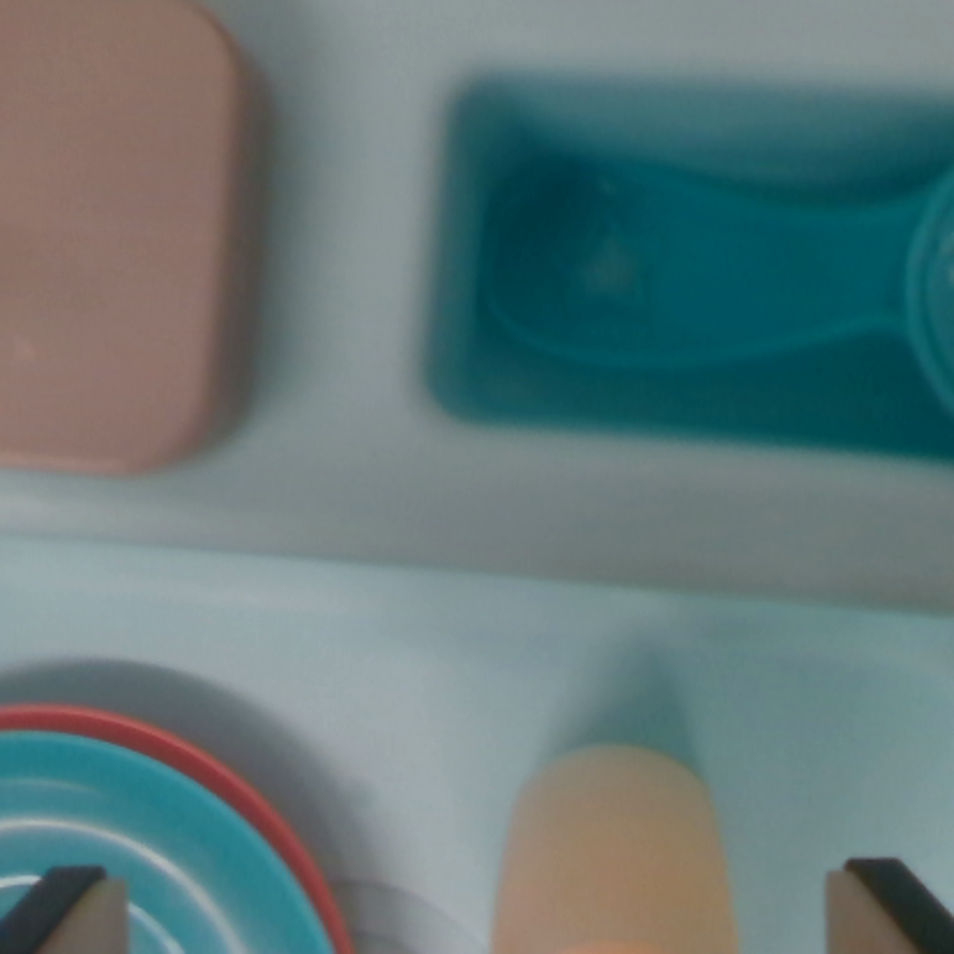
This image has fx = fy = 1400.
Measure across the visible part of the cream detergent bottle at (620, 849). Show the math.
Physical size ≈ 2.9 cm
Endpoints: (505, 849), (722, 849)
Size in the image = 722 − 505 = 217 px
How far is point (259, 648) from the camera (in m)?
0.22
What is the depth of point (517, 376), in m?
0.18
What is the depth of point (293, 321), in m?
0.15
